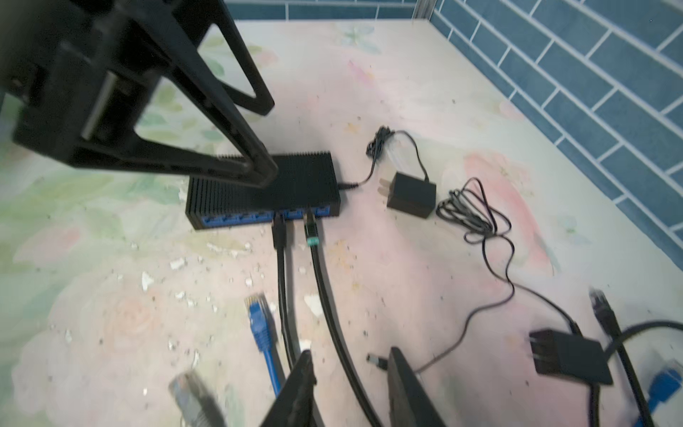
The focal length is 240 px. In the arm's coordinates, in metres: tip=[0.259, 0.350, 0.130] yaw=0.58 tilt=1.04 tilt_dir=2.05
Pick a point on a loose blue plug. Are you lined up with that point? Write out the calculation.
Loose blue plug: at (259, 317)
Where the gripper would land if lowered vertically: (319, 375)
Error right in the picture ≈ -0.052 m
Error up in the picture ≈ 0.036 m
Picture right, in the arm's axes = (cos(yaw), sin(yaw)) = (cos(0.58), sin(0.58)) = (0.836, 0.548)
Picture up, in the arm's axes = (-sin(yaw), cos(yaw)) = (-0.548, 0.836)
Move = error right · picture right + error up · picture up = -0.052 · (0.836, 0.548) + 0.036 · (-0.548, 0.836) = (-0.063, 0.002) m
New position = tip + move = (0.259, 0.350) + (-0.063, 0.002) = (0.196, 0.352) m
Distance to move = √((-0.063)² + 0.002²) = 0.063 m
Lined up (within 0.02 m)? 0.063 ≥ 0.02, so no
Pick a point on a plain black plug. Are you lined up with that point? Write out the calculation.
Plain black plug: at (279, 233)
Where the gripper would land if lowered vertically: (319, 375)
Error right in the picture ≈ -0.044 m
Error up in the picture ≈ 0.106 m
Picture right, in the arm's axes = (cos(yaw), sin(yaw)) = (cos(0.58), sin(0.58)) = (0.836, 0.548)
Picture up, in the arm's axes = (-sin(yaw), cos(yaw)) = (-0.548, 0.836)
Move = error right · picture right + error up · picture up = -0.044 · (0.836, 0.548) + 0.106 · (-0.548, 0.836) = (-0.095, 0.065) m
New position = tip + move = (0.259, 0.350) + (-0.095, 0.065) = (0.164, 0.415) m
Distance to move = √((-0.095)² + 0.065²) = 0.115 m
Lined up (within 0.02 m)? 0.115 ≥ 0.02, so no
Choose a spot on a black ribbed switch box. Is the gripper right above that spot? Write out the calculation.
Black ribbed switch box: at (307, 173)
Where the gripper would land if lowered vertically: (319, 375)
Error right in the picture ≈ -0.024 m
Error up in the picture ≈ 0.169 m
Picture right, in the arm's axes = (cos(yaw), sin(yaw)) = (cos(0.58), sin(0.58)) = (0.836, 0.548)
Picture up, in the arm's axes = (-sin(yaw), cos(yaw)) = (-0.548, 0.836)
Move = error right · picture right + error up · picture up = -0.024 · (0.836, 0.548) + 0.169 · (-0.548, 0.836) = (-0.113, 0.128) m
New position = tip + move = (0.259, 0.350) + (-0.113, 0.128) = (0.146, 0.478) m
Distance to move = √((-0.113)² + 0.128²) = 0.171 m
Lined up (within 0.02 m)? 0.171 ≥ 0.02, so no
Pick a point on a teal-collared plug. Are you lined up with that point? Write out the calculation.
Teal-collared plug: at (312, 233)
Where the gripper would land if lowered vertically: (319, 375)
Error right in the picture ≈ -0.014 m
Error up in the picture ≈ 0.108 m
Picture right, in the arm's axes = (cos(yaw), sin(yaw)) = (cos(0.58), sin(0.58)) = (0.836, 0.548)
Picture up, in the arm's axes = (-sin(yaw), cos(yaw)) = (-0.548, 0.836)
Move = error right · picture right + error up · picture up = -0.014 · (0.836, 0.548) + 0.108 · (-0.548, 0.836) = (-0.071, 0.083) m
New position = tip + move = (0.259, 0.350) + (-0.071, 0.083) = (0.188, 0.433) m
Distance to move = √((-0.071)² + 0.083²) = 0.109 m
Lined up (within 0.02 m)? 0.109 ≥ 0.02, so no
